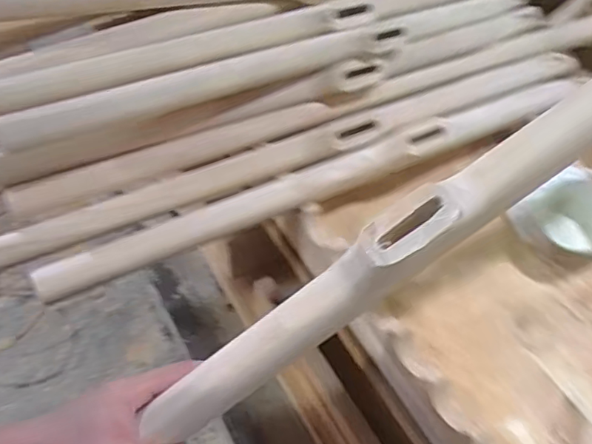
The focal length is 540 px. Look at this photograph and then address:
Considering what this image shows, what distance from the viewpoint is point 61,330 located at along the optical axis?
1.484 m

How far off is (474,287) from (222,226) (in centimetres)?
26.2

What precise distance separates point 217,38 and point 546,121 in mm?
341

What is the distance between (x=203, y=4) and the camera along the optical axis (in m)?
0.576

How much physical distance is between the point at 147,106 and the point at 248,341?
24.8 centimetres

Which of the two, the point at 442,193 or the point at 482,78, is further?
the point at 482,78

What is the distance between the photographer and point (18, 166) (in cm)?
48.3

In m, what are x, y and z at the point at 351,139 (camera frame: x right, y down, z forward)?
(0.058, -0.086, 0.561)

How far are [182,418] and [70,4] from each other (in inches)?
16.63

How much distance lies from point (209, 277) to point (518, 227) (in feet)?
1.332

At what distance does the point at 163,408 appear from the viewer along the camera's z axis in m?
0.361

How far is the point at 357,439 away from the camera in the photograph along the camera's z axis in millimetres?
589

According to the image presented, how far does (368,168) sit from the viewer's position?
557mm

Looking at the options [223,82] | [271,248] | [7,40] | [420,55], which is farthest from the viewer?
[271,248]

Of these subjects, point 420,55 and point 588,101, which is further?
point 420,55

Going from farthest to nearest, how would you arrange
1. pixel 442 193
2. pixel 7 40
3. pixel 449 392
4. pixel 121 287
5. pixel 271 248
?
1. pixel 121 287
2. pixel 271 248
3. pixel 7 40
4. pixel 449 392
5. pixel 442 193

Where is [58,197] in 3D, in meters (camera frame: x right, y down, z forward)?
(-0.226, -0.024, 0.510)

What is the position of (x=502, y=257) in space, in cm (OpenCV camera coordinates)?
(22.1, 3.8, 57.2)

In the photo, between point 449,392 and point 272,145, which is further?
point 272,145

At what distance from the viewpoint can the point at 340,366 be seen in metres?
0.585

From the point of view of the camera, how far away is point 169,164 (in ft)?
1.803

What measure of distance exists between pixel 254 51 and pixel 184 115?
0.101 m

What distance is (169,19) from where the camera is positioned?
56.4cm
